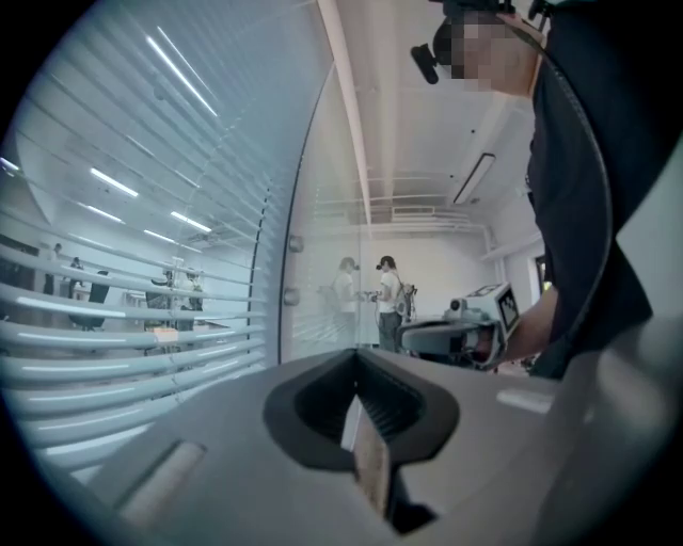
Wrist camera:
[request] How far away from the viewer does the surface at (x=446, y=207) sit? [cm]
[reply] I'd estimate 322.6 cm.
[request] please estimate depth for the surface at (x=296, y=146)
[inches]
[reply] Roughly 12.6 in from the viewpoint.
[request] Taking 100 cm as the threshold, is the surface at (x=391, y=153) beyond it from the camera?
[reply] yes
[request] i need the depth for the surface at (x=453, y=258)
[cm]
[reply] The surface at (x=453, y=258) sits about 331.5 cm away.
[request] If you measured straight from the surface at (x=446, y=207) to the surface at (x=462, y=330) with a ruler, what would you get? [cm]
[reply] Estimated: 409.1 cm.
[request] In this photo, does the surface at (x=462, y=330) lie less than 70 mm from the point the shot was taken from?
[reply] no
